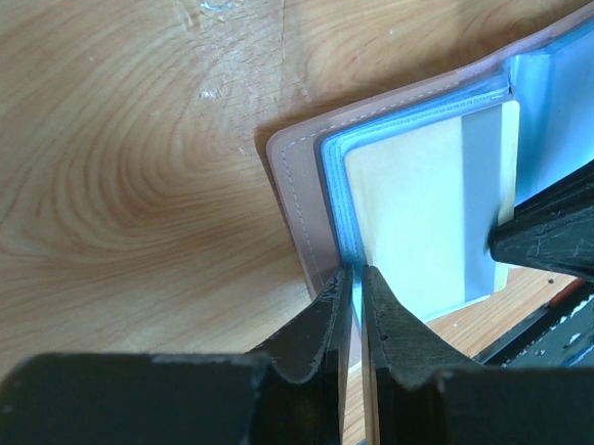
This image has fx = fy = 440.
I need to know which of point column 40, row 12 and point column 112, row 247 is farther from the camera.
Point column 112, row 247.
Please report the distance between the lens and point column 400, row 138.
Around 4.9 inches.
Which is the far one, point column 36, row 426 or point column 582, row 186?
Point column 582, row 186.
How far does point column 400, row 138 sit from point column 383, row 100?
Around 0.5 inches.
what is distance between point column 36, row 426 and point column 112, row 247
Around 3.3 inches.
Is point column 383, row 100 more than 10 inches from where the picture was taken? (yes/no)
No.
